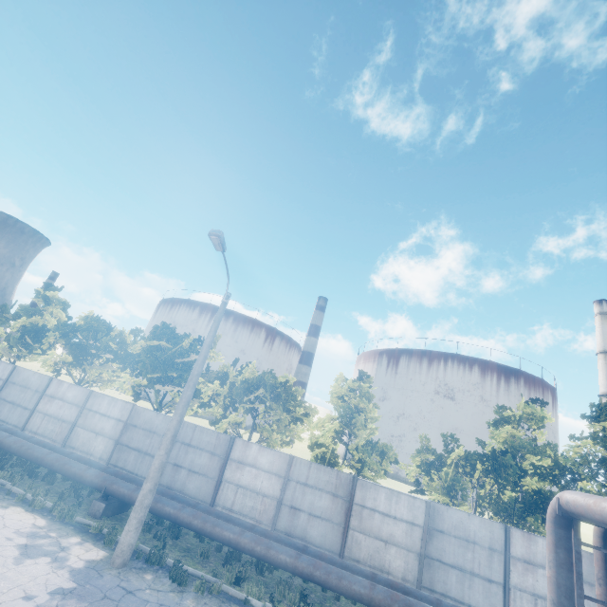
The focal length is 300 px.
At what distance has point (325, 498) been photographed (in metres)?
12.8

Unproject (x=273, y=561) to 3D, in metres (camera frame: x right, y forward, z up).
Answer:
(-0.96, 9.76, -8.31)

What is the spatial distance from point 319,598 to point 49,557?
27.1 ft

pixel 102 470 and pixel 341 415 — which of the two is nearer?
pixel 102 470

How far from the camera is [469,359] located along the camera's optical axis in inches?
2842

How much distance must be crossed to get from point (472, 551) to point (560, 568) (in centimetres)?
504

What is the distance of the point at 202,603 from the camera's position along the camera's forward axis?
825 centimetres

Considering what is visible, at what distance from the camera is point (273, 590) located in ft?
32.5

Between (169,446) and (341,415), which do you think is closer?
(169,446)

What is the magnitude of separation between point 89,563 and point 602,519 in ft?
41.6

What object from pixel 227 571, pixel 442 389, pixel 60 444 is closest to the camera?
pixel 227 571

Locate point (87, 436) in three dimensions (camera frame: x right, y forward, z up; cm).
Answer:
(-1106, 1555, -683)

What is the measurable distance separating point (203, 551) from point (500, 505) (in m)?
12.2

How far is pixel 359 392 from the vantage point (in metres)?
16.6

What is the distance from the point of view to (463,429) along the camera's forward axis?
66.4 m

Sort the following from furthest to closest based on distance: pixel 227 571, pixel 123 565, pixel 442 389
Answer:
pixel 442 389
pixel 227 571
pixel 123 565

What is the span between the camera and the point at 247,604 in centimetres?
867

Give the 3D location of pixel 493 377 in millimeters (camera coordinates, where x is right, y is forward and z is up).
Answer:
(43820, 69938, -17157)

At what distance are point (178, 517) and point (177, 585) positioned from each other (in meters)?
2.25

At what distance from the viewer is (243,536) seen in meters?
10.2

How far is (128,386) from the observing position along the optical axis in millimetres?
18422

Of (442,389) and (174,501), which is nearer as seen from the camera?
(174,501)

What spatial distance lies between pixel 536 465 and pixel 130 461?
20.9 m
